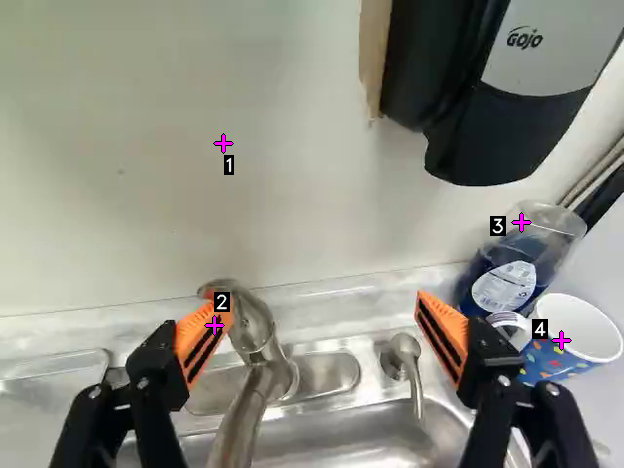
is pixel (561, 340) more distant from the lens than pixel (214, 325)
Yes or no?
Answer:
yes
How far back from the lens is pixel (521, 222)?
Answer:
approx. 10.9 in
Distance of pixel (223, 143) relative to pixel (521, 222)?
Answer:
approx. 13.5 in
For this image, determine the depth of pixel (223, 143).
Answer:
approx. 8.5 in
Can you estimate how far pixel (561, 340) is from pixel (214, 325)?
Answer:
approx. 14.0 in
